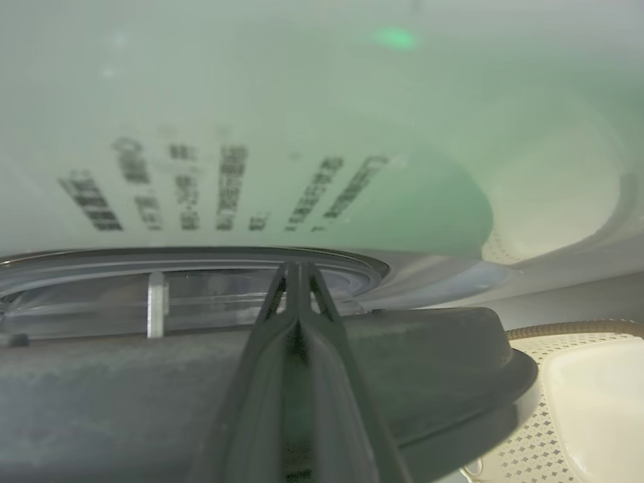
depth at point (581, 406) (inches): 15
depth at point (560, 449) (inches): 16
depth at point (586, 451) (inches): 15
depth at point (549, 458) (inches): 15
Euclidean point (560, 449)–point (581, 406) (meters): 0.06
